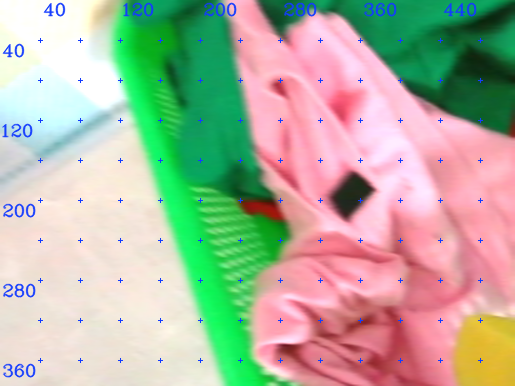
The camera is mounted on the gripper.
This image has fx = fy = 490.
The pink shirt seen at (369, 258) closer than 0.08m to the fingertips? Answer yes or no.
No.

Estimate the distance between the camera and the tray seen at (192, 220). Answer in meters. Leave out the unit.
0.275

